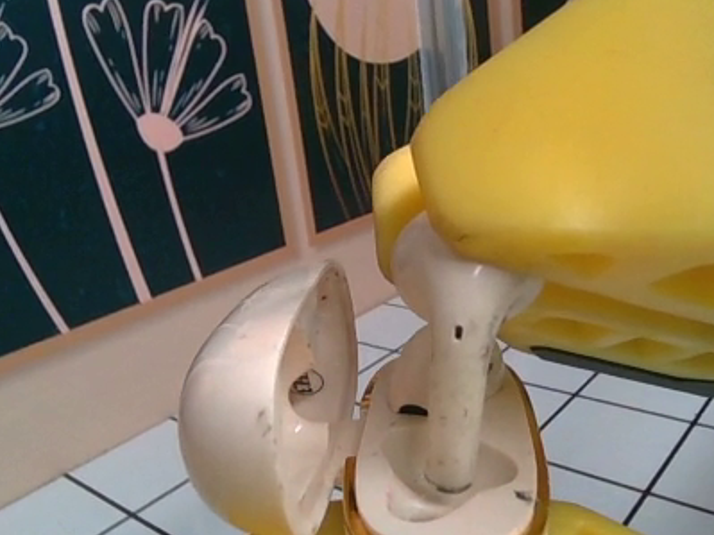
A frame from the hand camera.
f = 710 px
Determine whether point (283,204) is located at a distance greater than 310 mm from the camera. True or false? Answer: true
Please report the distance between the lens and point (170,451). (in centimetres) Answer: approximately 59.5 cm
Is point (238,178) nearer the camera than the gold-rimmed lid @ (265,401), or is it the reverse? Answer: the gold-rimmed lid @ (265,401)
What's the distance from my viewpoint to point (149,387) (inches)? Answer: approximately 24.9 in
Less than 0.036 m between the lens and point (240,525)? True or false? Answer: false
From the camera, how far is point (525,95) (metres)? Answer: approximately 0.065 m
